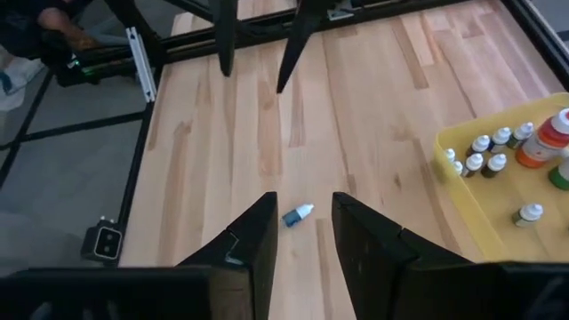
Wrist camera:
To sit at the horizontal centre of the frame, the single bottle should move left.
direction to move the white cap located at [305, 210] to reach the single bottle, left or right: right
